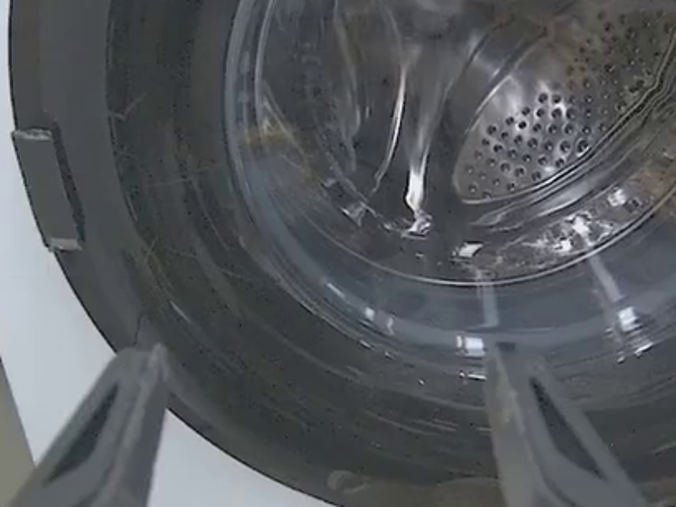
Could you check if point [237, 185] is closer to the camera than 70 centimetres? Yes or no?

yes

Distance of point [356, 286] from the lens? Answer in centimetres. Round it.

Estimated at 49 centimetres.

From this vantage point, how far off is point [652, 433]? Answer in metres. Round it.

Roughly 0.45 metres from the viewpoint.

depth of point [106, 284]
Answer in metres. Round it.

Somewhere near 0.42 metres.

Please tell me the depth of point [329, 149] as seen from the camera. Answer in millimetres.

Looks like 459 millimetres.

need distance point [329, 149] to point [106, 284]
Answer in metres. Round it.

Straight line: 0.14 metres.

